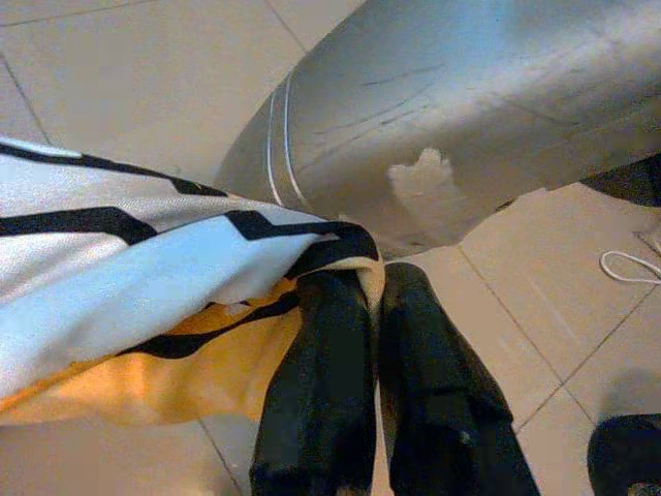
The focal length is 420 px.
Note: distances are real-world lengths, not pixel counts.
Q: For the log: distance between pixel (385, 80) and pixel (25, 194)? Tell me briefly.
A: 10.0 centimetres
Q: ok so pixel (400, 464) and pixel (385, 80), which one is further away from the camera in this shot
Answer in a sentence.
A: Pixel (385, 80) is further.
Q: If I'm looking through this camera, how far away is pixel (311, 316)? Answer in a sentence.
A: I'd estimate 7.2 centimetres.
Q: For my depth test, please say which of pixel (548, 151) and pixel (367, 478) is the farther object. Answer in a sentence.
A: My answer is pixel (548, 151).
